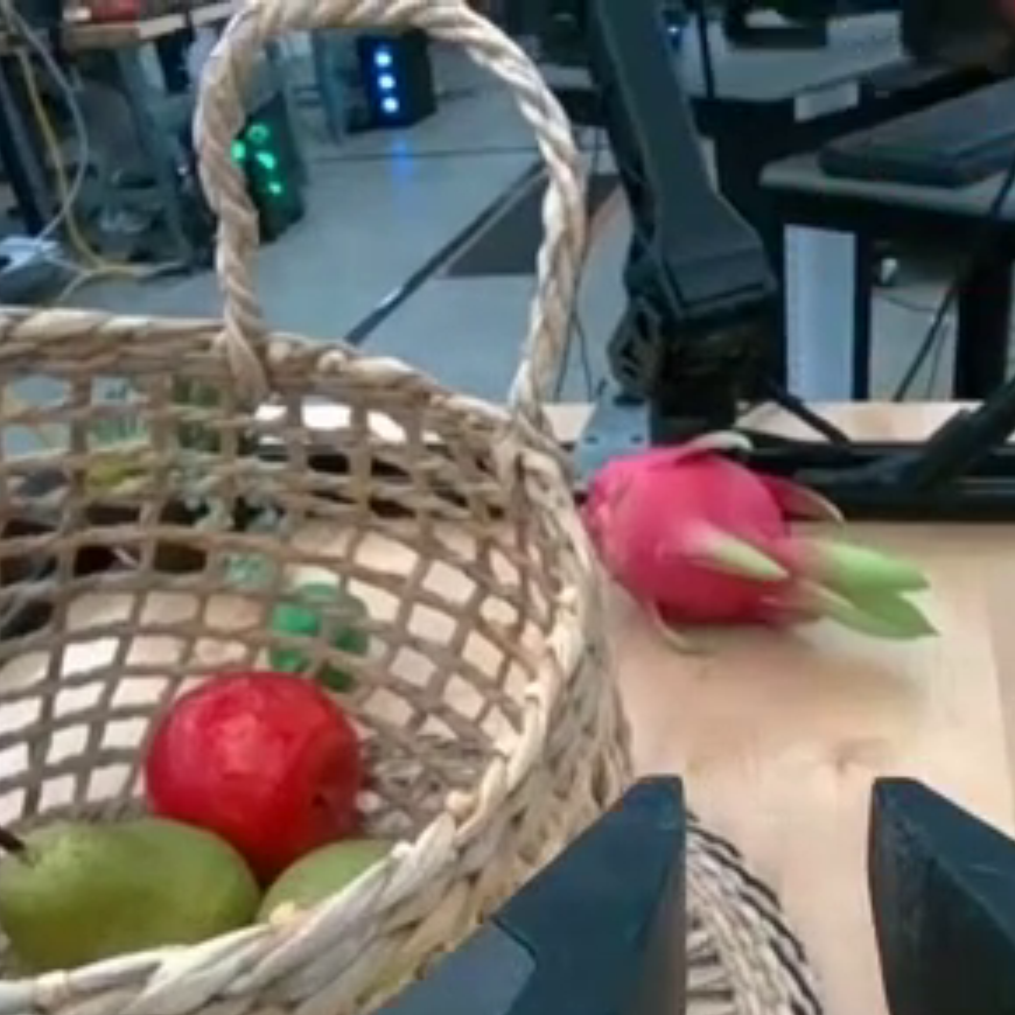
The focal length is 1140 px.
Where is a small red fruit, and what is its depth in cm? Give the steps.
Position in the image: (250, 750)
Opposite edges: (172, 706), (354, 825)
Apparent span = sqrt((354 - 172)^2 + (825 - 706)^2) = 217 px
Actual span ≈ 8.1 cm
Depth = focal length * actual span / apparent span = 1140 * 8.1 / 217 = 42.6 cm
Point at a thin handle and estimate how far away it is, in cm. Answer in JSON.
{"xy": [243, 351], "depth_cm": 37.0}
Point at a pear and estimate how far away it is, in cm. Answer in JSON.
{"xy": [134, 887], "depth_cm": 34.9}
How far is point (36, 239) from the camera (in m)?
3.800
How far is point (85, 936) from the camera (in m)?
0.338
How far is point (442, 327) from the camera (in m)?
3.396
